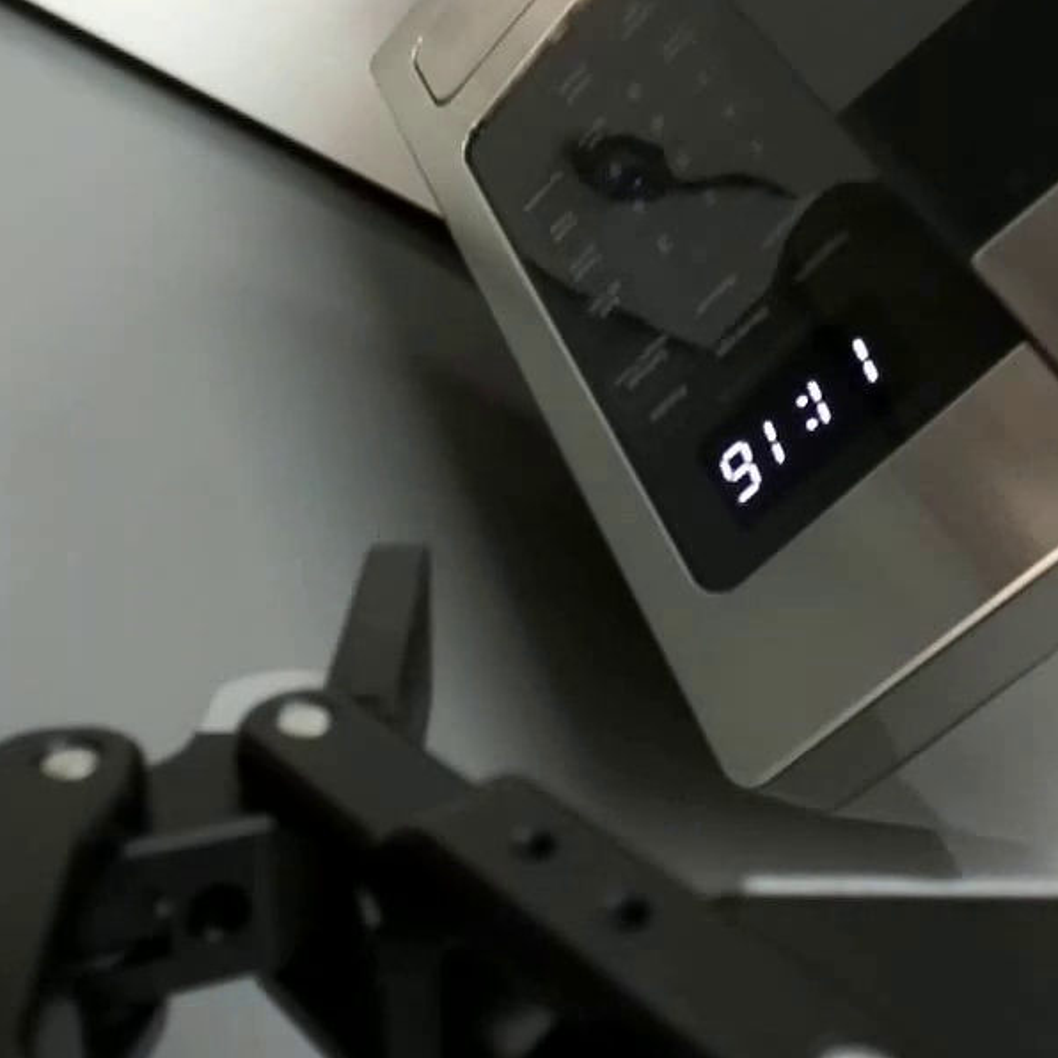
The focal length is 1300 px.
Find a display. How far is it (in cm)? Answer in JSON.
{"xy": [817, 410], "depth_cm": 27.6}
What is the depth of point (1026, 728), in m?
0.291
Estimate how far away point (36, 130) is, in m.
0.405
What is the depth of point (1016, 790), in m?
0.323
